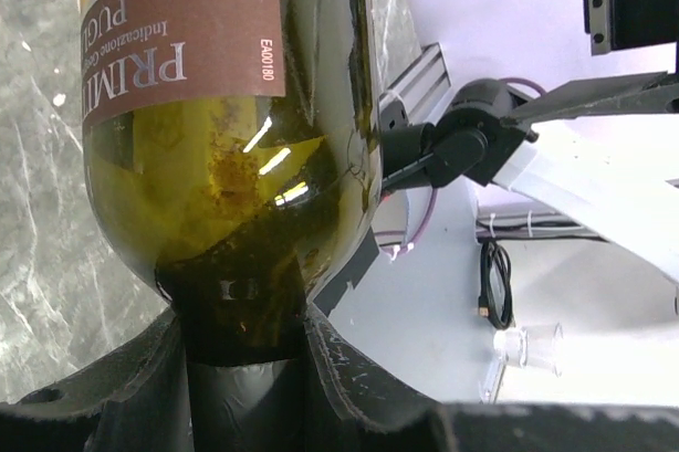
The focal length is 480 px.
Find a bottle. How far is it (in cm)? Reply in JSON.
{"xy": [230, 123], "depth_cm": 9.2}
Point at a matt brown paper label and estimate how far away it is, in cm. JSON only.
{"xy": [181, 40], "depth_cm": 9.1}
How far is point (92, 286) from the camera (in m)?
0.26
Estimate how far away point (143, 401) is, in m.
0.08
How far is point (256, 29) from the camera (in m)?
0.09
